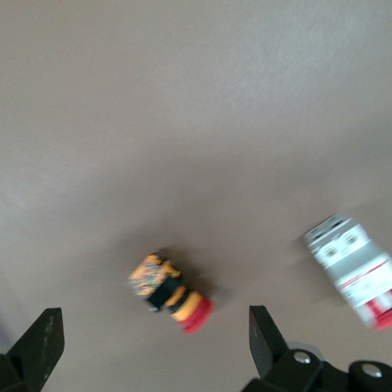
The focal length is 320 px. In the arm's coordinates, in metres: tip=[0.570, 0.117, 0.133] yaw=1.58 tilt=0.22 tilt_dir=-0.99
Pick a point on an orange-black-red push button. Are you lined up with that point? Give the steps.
Orange-black-red push button: pixel (167, 292)
Where the gripper would land: (190, 227)
Error right in the picture ≈ -0.016 m
Error up in the picture ≈ -0.052 m
Picture right, in the arm's axes = (cos(yaw), sin(yaw)) = (cos(1.58), sin(1.58)) = (-0.009, 1.000)
Picture up, in the arm's axes = (-sin(yaw), cos(yaw)) = (-1.000, -0.009)
Move = error right × picture right + error up × picture up = -0.016 × (-0.009, 1.000) + (-0.052) × (-1.000, -0.009) = (0.052, -0.016) m
Target = tip + move = (0.570, 0.117) + (0.052, -0.016) = (0.622, 0.101) m
Length of the move = √(0.052² + (-0.016)²) = 0.054 m
Lined up (within 0.02 m)? 0.054 ≥ 0.02, so no
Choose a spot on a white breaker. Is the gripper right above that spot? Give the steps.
White breaker: pixel (361, 270)
Where the gripper would land: (190, 227)
Error right in the picture ≈ 0.127 m
Error up in the picture ≈ -0.005 m
Picture right, in the arm's axes = (cos(yaw), sin(yaw)) = (cos(1.58), sin(1.58)) = (-0.009, 1.000)
Picture up, in the arm's axes = (-sin(yaw), cos(yaw)) = (-1.000, -0.009)
Move = error right × picture right + error up × picture up = 0.127 × (-0.009, 1.000) + (-0.005) × (-1.000, -0.009) = (0.004, 0.127) m
Target = tip + move = (0.570, 0.117) + (0.004, 0.127) = (0.574, 0.244) m
Length of the move = √(0.004² + 0.127²) = 0.127 m
Lined up (within 0.02 m)? 0.127 ≥ 0.02, so no
